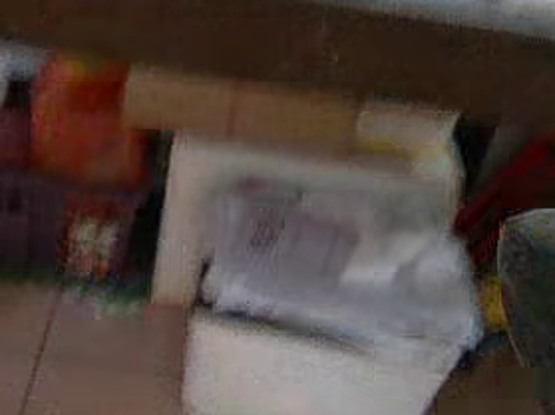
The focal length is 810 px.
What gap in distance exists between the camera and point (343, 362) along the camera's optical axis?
0.929m

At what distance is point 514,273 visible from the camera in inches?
4.08

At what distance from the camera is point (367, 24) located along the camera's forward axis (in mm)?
452

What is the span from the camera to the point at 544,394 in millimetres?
98

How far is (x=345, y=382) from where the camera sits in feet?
3.141

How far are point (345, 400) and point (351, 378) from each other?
0.044 m

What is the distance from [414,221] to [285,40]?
62.5 centimetres

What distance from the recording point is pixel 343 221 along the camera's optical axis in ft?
3.387

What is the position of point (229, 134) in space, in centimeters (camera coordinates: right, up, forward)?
(-6.3, 9.6, 104.7)

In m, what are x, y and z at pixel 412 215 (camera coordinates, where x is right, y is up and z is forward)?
(0.171, -0.009, 1.060)

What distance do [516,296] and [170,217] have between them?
3.267ft

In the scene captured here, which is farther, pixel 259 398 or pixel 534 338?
pixel 259 398

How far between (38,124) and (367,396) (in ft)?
1.811

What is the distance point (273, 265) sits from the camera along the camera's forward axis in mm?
949

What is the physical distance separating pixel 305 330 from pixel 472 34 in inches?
20.35

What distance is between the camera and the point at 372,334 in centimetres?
90.1

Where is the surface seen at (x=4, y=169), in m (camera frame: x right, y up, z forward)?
(-0.379, 0.053, 1.092)

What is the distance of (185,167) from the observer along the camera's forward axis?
1047 mm

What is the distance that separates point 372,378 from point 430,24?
22.80 inches
